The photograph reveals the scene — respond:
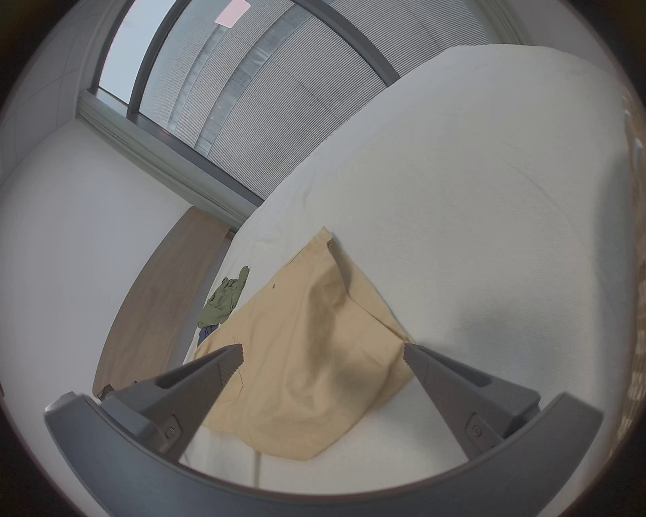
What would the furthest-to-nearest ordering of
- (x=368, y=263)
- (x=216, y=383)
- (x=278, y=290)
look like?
1. (x=278, y=290)
2. (x=368, y=263)
3. (x=216, y=383)

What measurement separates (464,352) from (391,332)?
0.056 meters

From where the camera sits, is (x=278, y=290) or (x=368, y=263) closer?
(x=368, y=263)

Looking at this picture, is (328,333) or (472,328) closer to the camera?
(472,328)

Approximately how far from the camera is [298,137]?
1.114 m

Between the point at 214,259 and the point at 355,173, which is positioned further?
the point at 214,259

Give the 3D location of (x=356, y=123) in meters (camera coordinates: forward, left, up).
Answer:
(0.571, -0.135, 0.536)

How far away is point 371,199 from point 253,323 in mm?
292

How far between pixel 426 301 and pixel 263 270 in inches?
15.22

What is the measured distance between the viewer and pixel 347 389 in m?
0.111

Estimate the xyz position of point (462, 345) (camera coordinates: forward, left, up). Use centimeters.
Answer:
(8.6, -9.1, -5.6)

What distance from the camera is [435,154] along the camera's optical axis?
18.3 centimetres

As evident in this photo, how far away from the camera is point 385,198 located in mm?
220

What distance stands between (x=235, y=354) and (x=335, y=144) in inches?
28.75

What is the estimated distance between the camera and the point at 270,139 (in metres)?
1.113

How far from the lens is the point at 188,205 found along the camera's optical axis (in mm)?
1262

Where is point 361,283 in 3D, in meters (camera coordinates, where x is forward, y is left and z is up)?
(0.180, -0.041, -0.025)

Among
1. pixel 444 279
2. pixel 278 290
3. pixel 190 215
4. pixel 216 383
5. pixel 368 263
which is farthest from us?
pixel 190 215

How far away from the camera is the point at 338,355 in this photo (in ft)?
0.443

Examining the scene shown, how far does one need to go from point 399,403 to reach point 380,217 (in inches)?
7.61

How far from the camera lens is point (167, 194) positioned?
113.2cm

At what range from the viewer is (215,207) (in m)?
1.302

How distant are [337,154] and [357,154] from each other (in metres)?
0.154
